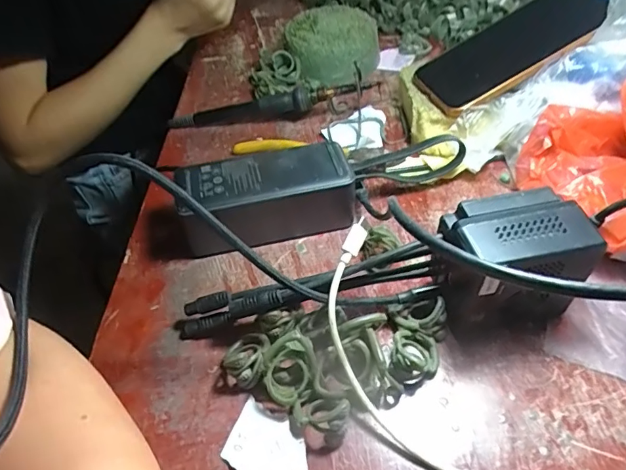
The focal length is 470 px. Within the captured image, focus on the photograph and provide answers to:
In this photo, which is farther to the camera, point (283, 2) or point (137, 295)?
point (283, 2)

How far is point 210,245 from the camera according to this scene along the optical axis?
371mm

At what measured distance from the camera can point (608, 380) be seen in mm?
281

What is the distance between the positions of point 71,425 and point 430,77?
1.332 feet

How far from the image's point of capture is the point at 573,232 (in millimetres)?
266

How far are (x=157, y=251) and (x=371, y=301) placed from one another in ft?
0.590

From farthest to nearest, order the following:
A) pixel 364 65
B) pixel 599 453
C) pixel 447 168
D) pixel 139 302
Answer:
pixel 364 65 > pixel 447 168 > pixel 139 302 > pixel 599 453

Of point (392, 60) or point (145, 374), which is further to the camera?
point (392, 60)

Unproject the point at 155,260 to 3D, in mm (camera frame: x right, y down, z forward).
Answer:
(-123, 20, 368)

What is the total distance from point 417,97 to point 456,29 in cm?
20.9

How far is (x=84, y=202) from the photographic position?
27.16 inches

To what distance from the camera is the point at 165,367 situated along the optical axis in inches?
11.88

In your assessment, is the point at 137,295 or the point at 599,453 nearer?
the point at 599,453

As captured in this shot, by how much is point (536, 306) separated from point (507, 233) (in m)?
0.064

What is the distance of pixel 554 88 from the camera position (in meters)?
0.383

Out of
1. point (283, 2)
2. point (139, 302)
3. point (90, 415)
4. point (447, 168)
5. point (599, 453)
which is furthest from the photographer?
point (283, 2)

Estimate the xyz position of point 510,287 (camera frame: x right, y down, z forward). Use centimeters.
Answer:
(11.5, 3.1, 27.5)

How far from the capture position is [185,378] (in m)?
0.297

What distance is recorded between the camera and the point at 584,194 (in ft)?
1.073

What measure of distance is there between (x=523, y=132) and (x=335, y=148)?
6.51 inches

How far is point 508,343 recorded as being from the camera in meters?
0.301

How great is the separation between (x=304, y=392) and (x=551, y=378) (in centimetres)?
14.9

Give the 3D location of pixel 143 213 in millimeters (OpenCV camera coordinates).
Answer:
(-147, -19, 409)
